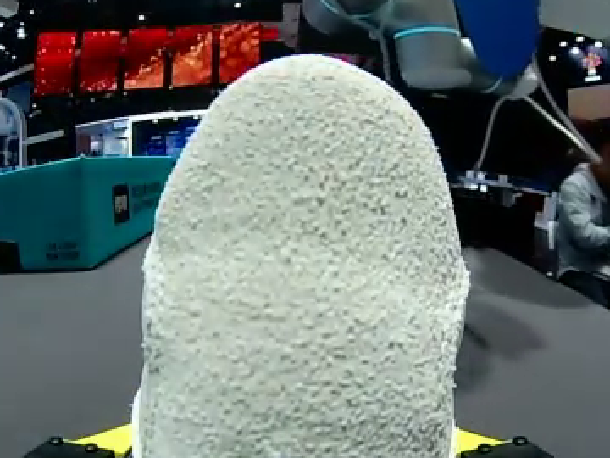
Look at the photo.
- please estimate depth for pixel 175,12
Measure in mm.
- 4826 millimeters
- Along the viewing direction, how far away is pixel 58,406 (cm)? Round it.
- 14 centimeters
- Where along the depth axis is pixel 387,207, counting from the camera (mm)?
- 64 millimeters
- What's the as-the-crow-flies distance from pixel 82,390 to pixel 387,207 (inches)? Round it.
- 8 inches
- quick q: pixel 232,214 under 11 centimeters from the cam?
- Yes
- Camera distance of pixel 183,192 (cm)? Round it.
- 6 centimeters
